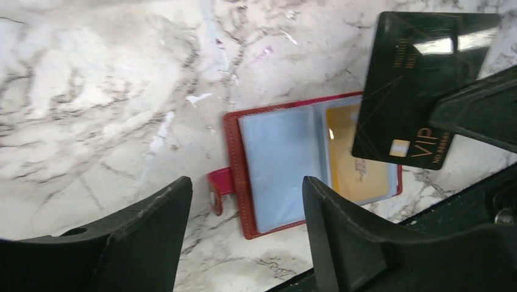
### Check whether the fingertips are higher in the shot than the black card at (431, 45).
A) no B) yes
A

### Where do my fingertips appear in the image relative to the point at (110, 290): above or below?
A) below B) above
B

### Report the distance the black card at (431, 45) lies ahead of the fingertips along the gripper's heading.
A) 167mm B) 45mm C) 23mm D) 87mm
B

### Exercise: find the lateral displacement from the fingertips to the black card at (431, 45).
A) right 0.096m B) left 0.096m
A

